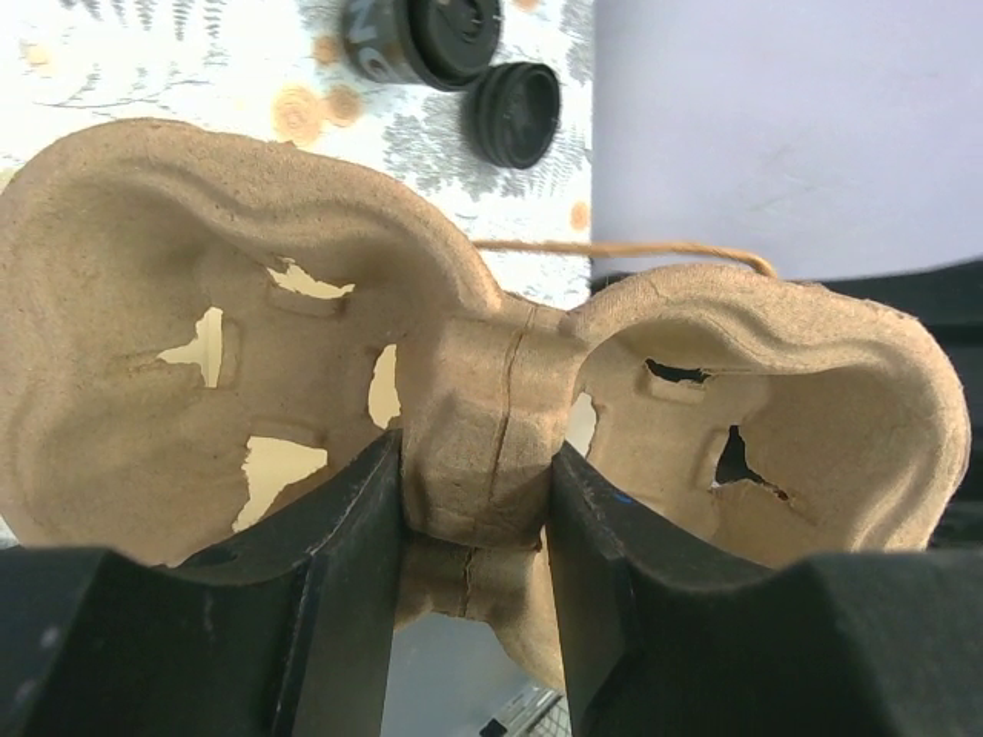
> my fingertips and the dark coffee cup at column 438, row 45, less than 50 centimeters apart?
Yep
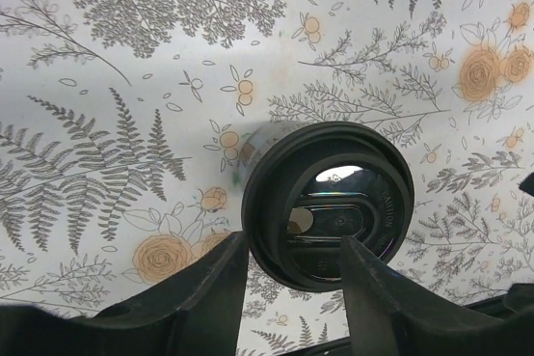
> my fingertips and the black-lidded coffee cup, less than 8 centimeters apart?
Yep
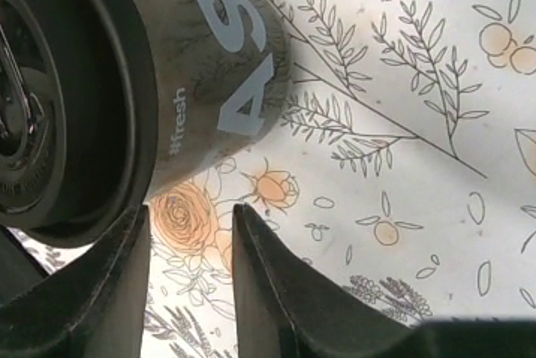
> my fingertips and the black-lidded coffee cup, less than 2 centimeters apart?
Nope
